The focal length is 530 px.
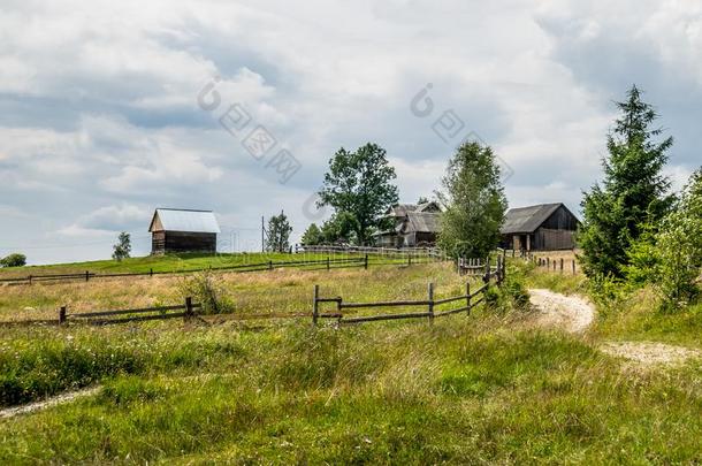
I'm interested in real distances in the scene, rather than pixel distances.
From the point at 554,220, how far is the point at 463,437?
56.6 m

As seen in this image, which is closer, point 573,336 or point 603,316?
point 573,336

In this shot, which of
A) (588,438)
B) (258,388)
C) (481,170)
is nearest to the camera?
(588,438)

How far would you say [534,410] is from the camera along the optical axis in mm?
7238

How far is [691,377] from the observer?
898cm

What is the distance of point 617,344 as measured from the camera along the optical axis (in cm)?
1238

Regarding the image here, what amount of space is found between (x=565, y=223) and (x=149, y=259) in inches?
1931

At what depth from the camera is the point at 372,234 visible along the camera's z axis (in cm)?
7019

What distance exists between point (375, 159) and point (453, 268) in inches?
1425

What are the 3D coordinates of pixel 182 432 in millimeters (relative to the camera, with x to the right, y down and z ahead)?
(-2158, 2548, 6754)

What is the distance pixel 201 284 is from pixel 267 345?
754 centimetres

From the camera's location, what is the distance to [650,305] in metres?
15.5

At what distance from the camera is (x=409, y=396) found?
7562 mm

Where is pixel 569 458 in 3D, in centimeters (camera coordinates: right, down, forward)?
(243, 252, 589)

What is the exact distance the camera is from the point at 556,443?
6.27 metres

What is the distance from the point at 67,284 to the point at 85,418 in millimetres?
32947

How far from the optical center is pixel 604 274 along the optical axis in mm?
20812

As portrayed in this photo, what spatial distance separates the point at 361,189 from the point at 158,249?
94.5ft

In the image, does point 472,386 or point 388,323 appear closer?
point 472,386

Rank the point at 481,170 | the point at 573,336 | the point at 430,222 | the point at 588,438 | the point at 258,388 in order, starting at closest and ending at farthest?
the point at 588,438, the point at 258,388, the point at 573,336, the point at 481,170, the point at 430,222

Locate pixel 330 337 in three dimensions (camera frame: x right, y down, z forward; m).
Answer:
(-0.40, 2.09, 10.54)

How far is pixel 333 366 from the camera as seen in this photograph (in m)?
9.24

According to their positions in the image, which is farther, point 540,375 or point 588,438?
point 540,375
